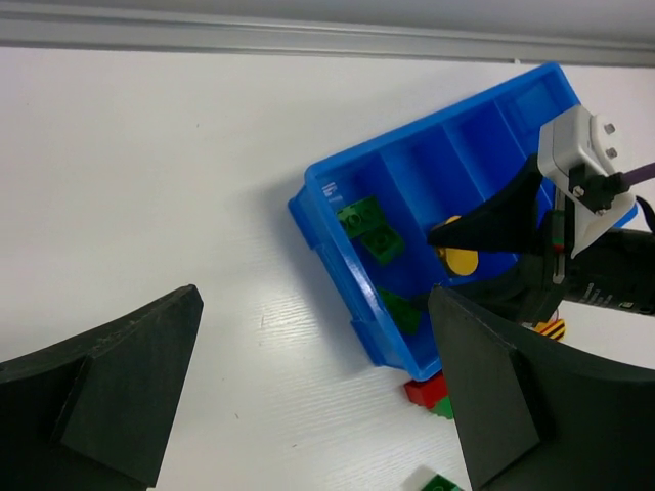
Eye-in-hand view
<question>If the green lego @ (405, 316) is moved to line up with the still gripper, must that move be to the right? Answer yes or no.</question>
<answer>No</answer>
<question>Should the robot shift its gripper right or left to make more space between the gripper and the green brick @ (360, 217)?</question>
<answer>Left</answer>
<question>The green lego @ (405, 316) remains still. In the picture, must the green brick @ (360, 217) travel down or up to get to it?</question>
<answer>Down</answer>
